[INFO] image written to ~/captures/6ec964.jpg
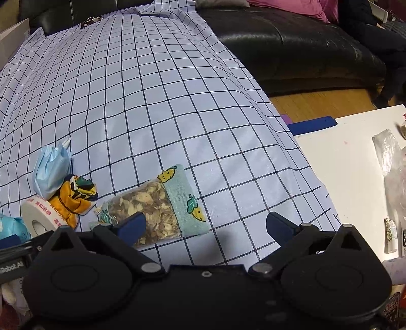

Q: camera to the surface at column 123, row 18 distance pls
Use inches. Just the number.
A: 20.3
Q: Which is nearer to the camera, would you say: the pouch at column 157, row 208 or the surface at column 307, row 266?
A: surface at column 307, row 266
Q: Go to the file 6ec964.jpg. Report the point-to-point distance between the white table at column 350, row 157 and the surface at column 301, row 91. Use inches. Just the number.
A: 26.5
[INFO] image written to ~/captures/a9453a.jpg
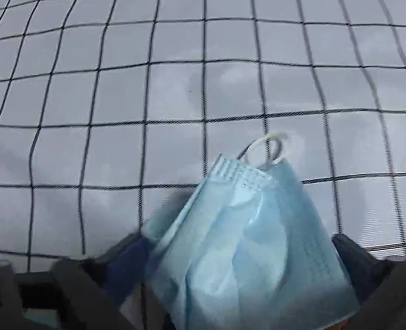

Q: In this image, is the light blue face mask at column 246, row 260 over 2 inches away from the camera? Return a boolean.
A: True
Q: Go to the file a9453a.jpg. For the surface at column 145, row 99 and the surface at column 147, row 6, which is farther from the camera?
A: surface at column 147, row 6
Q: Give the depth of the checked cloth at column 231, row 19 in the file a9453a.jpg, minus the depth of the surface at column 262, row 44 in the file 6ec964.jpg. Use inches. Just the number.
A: -11.3
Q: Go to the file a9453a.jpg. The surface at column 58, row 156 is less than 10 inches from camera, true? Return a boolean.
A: True
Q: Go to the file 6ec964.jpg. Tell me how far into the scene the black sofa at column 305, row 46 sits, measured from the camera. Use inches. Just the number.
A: 22.1
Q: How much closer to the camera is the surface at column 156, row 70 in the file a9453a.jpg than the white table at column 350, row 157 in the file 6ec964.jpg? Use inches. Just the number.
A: 5.6
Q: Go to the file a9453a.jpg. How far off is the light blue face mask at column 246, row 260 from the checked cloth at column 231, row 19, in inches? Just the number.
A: 6.8
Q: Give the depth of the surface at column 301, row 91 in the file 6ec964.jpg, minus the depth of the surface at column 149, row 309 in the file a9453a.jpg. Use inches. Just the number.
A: 28.7
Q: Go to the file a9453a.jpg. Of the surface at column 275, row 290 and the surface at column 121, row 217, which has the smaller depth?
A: surface at column 275, row 290
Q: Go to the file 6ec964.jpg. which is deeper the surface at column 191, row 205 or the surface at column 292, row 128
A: surface at column 292, row 128
